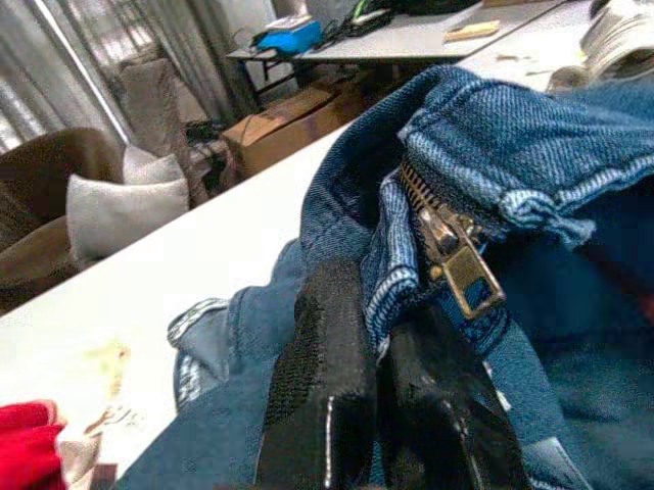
Q1. distance from camera to the spot at pixel x=494, y=43 in centimeters? Format: JSON
A1. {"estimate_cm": 90.0}

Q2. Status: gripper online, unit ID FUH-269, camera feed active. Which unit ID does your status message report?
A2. FUH-269

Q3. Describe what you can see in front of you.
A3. Blue denim with a brass-coloured zipper is bunched up at my black gripper fingers, over a white tabletop with something red at its left edge. Behind it are a brown seat with light cushions, grey curtains, a cardboard box and another table with a bright blue item on it.

Q4. How far are the brass zipper seen at x=455, y=260 and the spot at pixel x=526, y=144 from each other in centimeters? Format: JSON
A4. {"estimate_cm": 2.1}

Q5. What distance is there between the spot at pixel x=402, y=99 and the spot at pixel x=459, y=34 in centimeters? Format: JSON
A5. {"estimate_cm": 107.7}

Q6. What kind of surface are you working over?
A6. I'm working over a white tabletop with a few brownish marks on it.

Q7. Is the spot at pixel x=459, y=34 or the brass zipper seen at x=455, y=260 the nearer one? Format: JSON
A7. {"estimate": "brass zipper seen at x=455, y=260"}

